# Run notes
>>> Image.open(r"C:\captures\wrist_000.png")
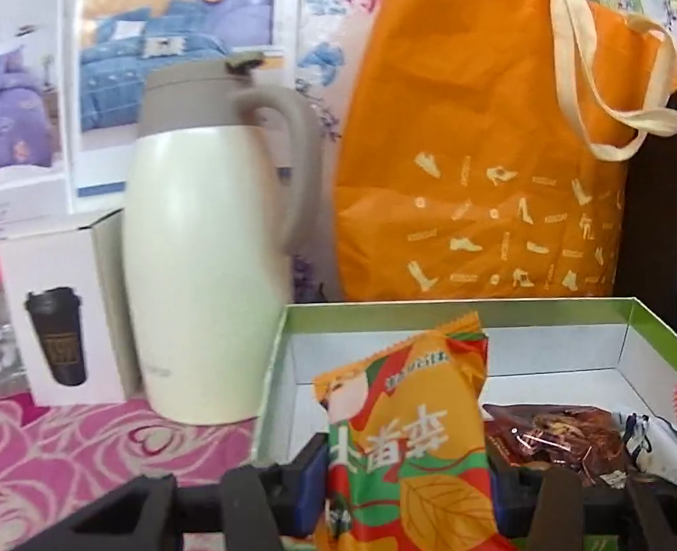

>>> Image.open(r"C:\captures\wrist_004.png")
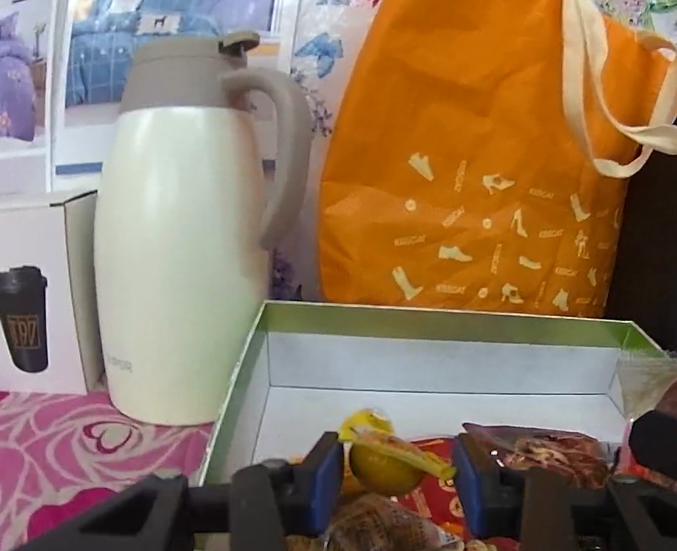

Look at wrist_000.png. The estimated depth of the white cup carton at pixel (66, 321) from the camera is 33.1 centimetres.
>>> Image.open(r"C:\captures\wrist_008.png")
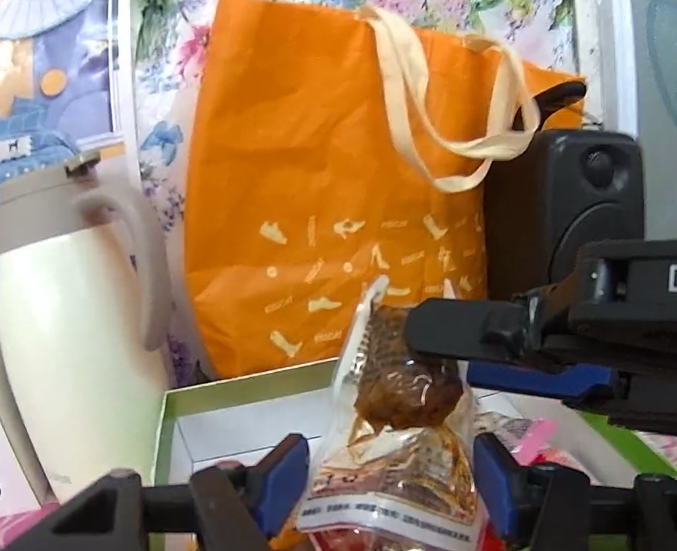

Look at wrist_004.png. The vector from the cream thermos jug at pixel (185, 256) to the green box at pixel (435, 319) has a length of 16.5 centimetres.
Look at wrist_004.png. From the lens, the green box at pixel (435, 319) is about 31.8 centimetres away.
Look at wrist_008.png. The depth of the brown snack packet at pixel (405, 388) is 14.8 centimetres.
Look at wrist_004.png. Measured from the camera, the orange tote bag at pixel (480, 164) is 33.1 centimetres away.
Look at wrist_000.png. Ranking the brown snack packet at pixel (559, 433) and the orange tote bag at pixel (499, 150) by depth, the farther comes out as the orange tote bag.
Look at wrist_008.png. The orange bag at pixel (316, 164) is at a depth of 35.2 centimetres.
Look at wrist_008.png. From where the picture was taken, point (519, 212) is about 39.0 centimetres away.
